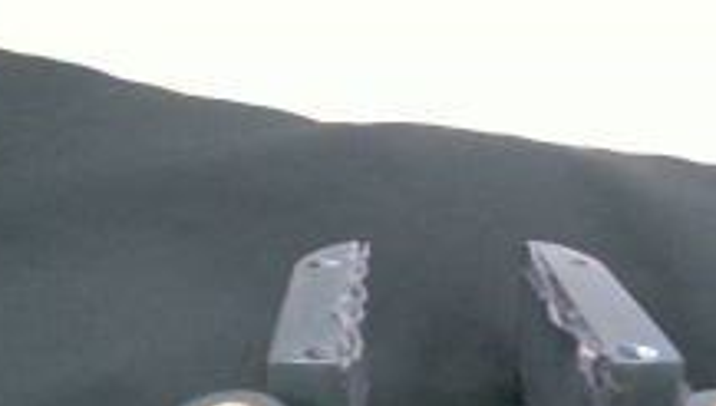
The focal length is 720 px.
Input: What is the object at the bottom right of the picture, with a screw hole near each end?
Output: It is one of my gripper's grey metal fingers.
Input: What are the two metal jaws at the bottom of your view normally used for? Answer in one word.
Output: Gripping
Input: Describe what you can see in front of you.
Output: A large expanse of dark grey-green material, which looks like fabric, fills most of the view, with a bright white area above it. My two grey metal gripper fingers stick up from the bottom edge, held apart with nothing between them.
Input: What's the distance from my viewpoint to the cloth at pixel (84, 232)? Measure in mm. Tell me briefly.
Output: I'd say 200 millimetres.
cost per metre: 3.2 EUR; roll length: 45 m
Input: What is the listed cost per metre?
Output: The listed cost is 3.2 EUR per metre.
